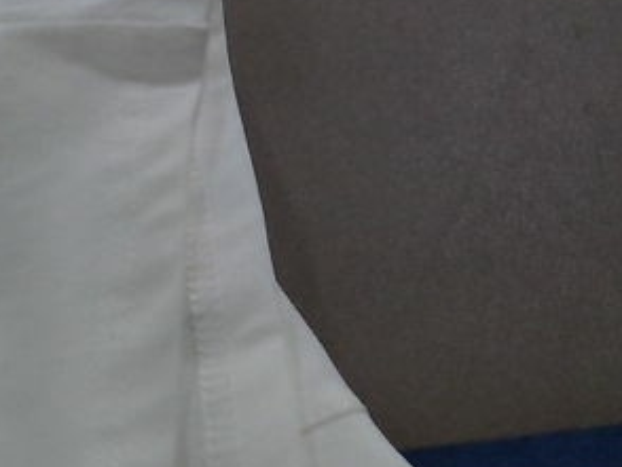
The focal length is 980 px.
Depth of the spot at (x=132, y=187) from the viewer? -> 226 mm
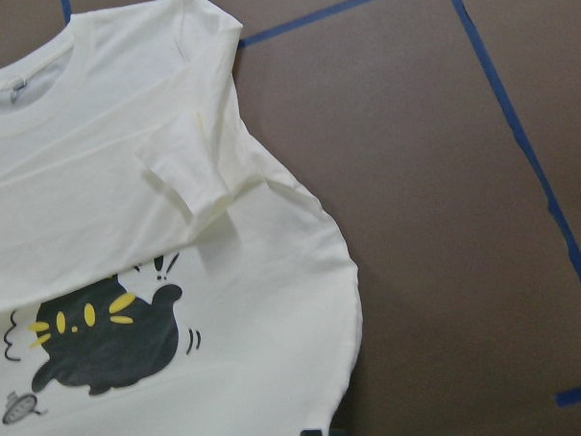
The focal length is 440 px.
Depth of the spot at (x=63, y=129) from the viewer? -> 461 mm
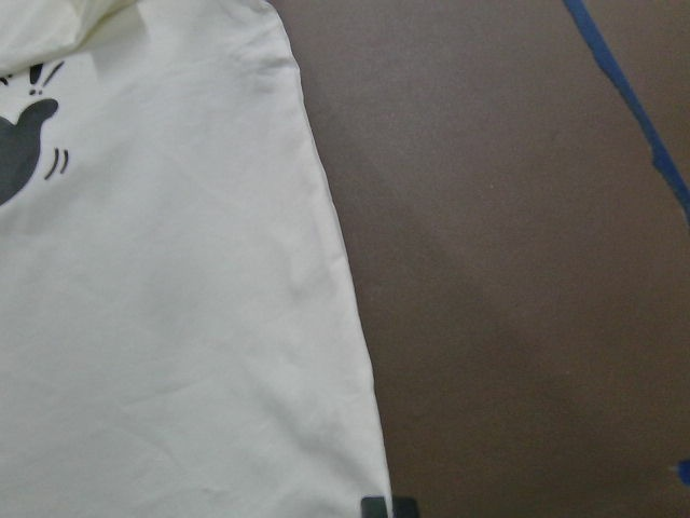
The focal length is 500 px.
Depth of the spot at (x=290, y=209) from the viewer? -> 286 mm
